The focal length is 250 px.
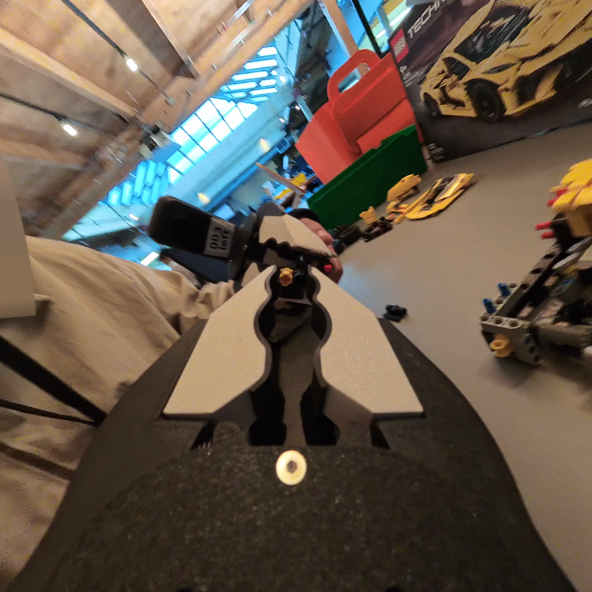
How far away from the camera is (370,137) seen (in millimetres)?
742

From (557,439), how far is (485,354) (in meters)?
0.06

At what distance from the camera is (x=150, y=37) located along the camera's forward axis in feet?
10.93

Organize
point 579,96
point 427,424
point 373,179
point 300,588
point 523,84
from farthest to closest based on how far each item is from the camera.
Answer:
point 373,179, point 523,84, point 579,96, point 427,424, point 300,588

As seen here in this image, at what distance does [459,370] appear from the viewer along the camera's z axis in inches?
7.03

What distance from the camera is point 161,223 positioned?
0.23 m

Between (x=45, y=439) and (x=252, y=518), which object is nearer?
(x=252, y=518)

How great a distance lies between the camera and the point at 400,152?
56.3 cm

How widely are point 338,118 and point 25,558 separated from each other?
3.051 ft

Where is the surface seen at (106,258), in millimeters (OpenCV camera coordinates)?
(-287, -57, 378)

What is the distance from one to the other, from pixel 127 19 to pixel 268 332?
4.76 m

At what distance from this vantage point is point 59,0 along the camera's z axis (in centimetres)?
238.5

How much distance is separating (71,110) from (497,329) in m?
5.27

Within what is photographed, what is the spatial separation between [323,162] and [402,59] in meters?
0.46

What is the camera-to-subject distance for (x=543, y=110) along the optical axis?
349 mm

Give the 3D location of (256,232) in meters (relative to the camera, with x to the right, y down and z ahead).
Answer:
(-0.037, -0.060, 0.236)

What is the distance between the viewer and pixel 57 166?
3.99 m

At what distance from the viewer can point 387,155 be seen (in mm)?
563

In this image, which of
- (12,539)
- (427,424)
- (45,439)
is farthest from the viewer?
(45,439)

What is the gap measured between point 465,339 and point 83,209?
20.616 feet

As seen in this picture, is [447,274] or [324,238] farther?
[447,274]

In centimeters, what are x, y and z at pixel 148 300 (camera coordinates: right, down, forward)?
(-22.3, 0.7, 37.6)

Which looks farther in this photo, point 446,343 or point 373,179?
point 373,179
